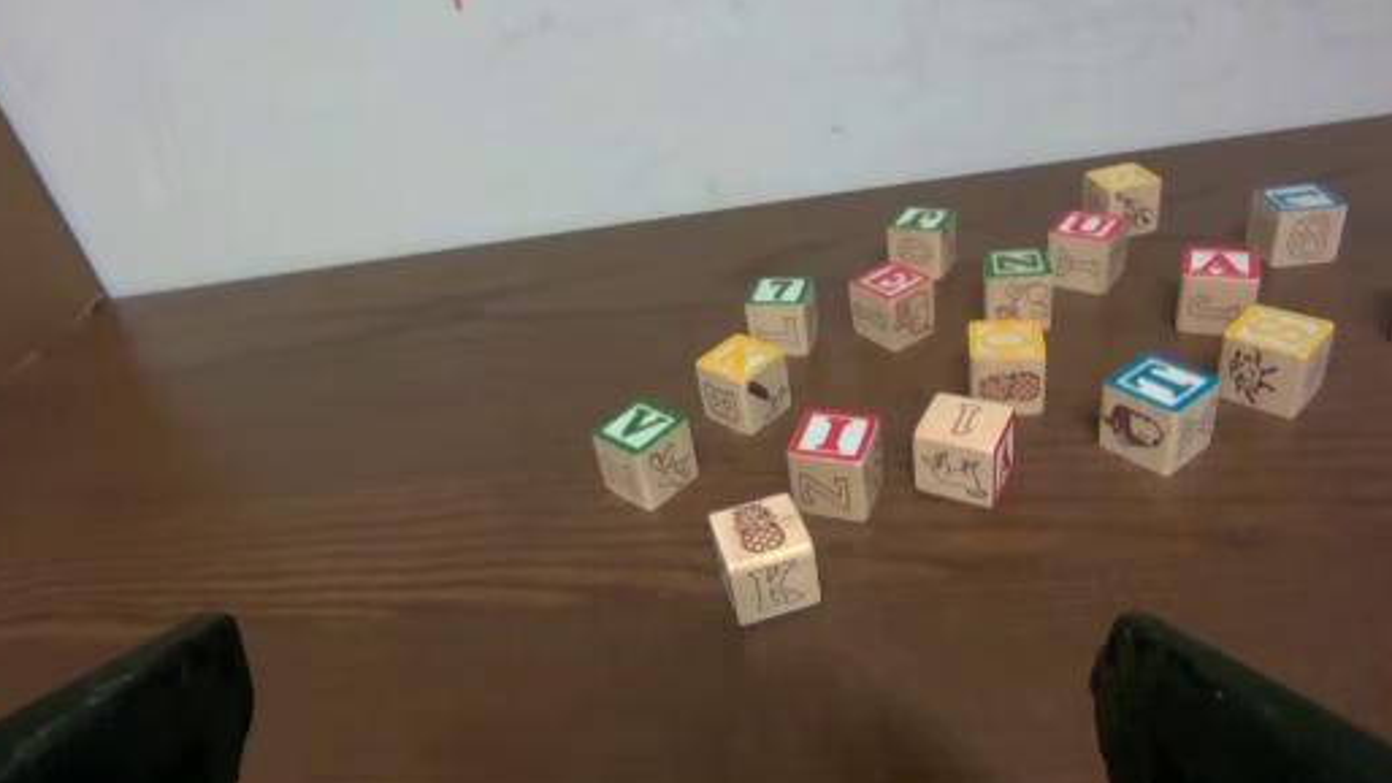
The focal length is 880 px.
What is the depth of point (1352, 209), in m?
0.467
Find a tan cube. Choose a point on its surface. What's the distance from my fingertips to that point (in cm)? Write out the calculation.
Where the fingertips would meet: pixel (656, 664), depth ≈ 9.5 cm
Tan cube: pixel (770, 570), depth ≈ 29.4 cm
Forward = object depth - fingertip depth = 29.4 - 9.5 = 19.9 cm
Right of the fingertips ≈ 3.6 cm
Down from the fingertips ≈ 3.9 cm
Distance = √(forward² + right² + down²) = √(19.9² + 3.6² + 3.9²) = 20.6 cm
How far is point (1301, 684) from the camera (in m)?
0.252
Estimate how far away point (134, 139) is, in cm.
62.8
